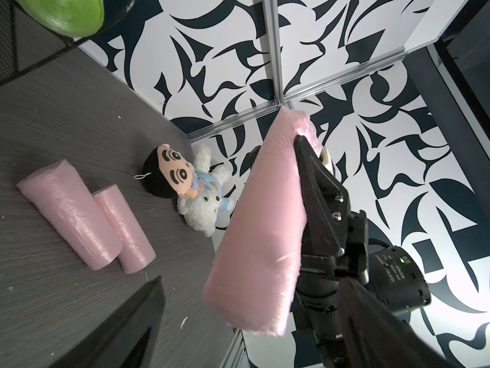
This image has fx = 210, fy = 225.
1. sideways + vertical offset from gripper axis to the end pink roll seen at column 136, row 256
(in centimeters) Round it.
left 19; down 18
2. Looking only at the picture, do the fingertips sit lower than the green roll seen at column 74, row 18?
yep
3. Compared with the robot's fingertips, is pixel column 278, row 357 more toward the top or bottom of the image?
bottom
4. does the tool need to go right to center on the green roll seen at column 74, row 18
nope
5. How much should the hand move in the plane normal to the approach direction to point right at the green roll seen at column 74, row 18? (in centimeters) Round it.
left 13; up 12
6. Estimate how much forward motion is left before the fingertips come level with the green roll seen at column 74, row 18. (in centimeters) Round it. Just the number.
12
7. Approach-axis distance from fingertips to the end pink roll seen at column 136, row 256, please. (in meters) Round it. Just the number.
0.19
